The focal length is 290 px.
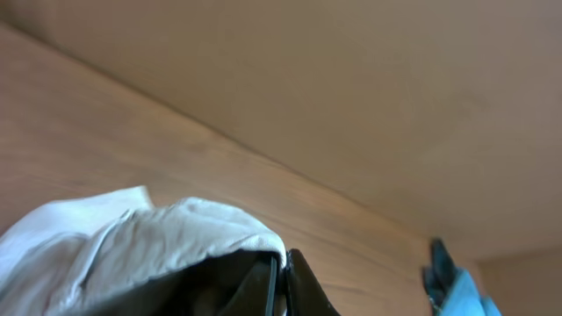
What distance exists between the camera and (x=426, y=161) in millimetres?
685

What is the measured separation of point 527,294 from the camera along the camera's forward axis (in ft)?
3.091

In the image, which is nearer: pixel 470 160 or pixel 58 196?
pixel 58 196

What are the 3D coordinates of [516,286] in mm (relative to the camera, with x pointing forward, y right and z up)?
(971, 808, -440)

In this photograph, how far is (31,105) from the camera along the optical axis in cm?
53.3

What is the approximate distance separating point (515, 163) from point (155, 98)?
84.5 cm

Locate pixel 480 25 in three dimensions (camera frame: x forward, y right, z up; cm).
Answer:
(42.0, 29.6, 20.0)

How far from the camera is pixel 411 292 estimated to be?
83.4cm

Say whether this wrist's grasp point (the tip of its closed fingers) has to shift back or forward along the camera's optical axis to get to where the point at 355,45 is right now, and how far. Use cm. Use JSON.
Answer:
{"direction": "forward", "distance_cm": 38.3}

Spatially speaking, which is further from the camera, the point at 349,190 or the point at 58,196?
the point at 349,190

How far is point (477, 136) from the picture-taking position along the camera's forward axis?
0.594 metres

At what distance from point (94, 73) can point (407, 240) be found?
99.8 cm

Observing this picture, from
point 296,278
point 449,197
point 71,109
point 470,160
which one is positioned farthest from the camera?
point 449,197

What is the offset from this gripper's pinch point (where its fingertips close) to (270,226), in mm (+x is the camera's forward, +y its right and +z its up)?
(593, -28, -128)

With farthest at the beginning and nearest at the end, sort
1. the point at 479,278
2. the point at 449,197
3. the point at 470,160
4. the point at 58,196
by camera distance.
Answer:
the point at 479,278 → the point at 449,197 → the point at 470,160 → the point at 58,196

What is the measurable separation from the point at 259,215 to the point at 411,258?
1.794 ft

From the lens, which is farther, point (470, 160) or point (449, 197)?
point (449, 197)

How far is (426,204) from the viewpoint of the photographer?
83.4 centimetres

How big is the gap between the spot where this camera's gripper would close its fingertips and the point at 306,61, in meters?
0.478

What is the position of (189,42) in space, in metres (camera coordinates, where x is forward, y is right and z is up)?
(0.537, -0.175, 0.220)

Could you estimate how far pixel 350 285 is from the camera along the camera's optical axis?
72.8 cm

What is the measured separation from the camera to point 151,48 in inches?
22.16

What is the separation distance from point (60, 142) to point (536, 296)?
1.394 metres

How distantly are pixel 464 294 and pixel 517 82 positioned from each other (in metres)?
0.675

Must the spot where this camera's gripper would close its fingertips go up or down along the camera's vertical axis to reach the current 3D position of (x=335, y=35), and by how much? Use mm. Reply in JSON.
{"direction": "up", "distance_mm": 239}

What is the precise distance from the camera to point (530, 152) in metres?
0.606

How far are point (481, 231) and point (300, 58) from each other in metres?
0.829
